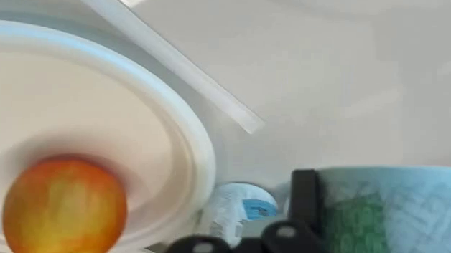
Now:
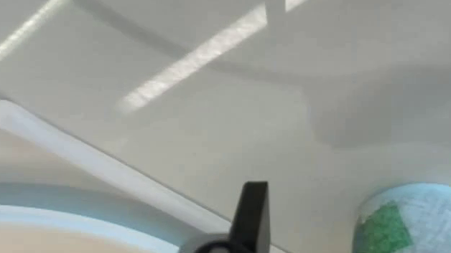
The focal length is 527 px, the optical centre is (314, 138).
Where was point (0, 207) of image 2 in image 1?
[16, 24]
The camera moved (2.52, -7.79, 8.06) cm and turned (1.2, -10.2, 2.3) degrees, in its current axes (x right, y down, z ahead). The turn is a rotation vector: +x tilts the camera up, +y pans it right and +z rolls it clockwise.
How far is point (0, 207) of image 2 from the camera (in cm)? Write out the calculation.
Match in image 1: (16, 24)
Lens distortion: small
With the camera's turn undone = (16, 24) rotated by (-1.2, 10.2, -2.3) degrees = (127, 53)
Shift in y = 53 − 207 = -154 px
Pixels from centre = 53 − 138 = -85 px
Depth = (focal length × move down − pixels from centre × move ahead) ÷ shift = (527 × (-7.79) − (-85) × 8.06) ÷ (-154) = (-4105.33 − (-685.1)) ÷ (-154) = -3420.23 ÷ (-154) = 22.2 cm
